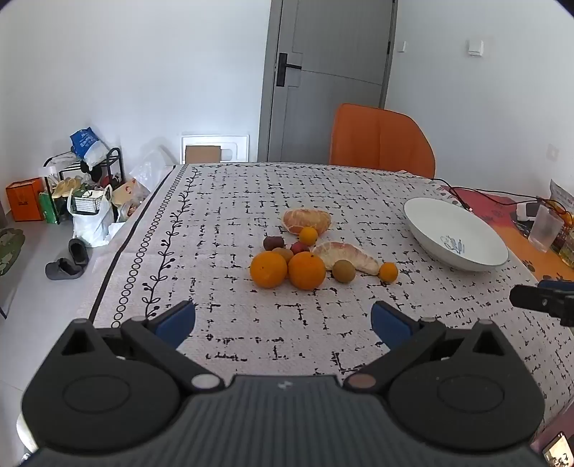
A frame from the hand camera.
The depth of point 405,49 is 1309 mm.
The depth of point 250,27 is 1290 mm.
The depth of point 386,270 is 302 mm.
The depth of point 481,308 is 273 mm.
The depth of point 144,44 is 1213 mm.
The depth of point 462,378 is 51 mm.
